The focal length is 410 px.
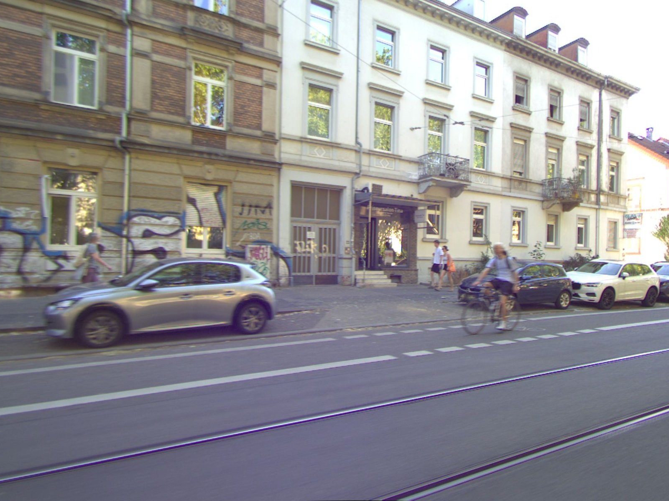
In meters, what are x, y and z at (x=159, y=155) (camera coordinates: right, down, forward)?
(-5.39, -2.84, 13.18)

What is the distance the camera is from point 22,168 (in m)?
11.8

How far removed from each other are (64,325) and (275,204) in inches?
351

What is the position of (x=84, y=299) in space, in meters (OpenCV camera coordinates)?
(-4.06, 0.77, 6.99)

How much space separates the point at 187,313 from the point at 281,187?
805cm

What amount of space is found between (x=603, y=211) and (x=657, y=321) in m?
18.1

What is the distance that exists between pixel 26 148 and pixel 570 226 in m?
25.3

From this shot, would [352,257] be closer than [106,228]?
No

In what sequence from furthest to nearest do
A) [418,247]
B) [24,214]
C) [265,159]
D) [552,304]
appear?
[418,247] > [265,159] > [552,304] > [24,214]

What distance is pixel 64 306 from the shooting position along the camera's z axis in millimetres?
6816

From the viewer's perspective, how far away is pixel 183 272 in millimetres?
9026

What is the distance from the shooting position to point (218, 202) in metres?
14.3

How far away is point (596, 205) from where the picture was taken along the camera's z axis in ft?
80.6

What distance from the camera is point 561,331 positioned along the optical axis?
8.32 meters

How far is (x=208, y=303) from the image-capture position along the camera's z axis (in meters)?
7.87

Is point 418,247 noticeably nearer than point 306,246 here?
No

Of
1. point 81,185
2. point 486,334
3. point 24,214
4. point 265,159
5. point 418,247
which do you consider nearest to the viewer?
point 486,334

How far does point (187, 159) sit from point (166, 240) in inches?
102

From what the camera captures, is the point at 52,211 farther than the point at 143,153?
Yes

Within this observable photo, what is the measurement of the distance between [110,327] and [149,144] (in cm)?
738

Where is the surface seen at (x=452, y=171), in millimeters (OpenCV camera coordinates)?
(5276, -3382, 18087)

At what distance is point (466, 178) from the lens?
18128mm

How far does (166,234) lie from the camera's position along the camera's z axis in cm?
1330
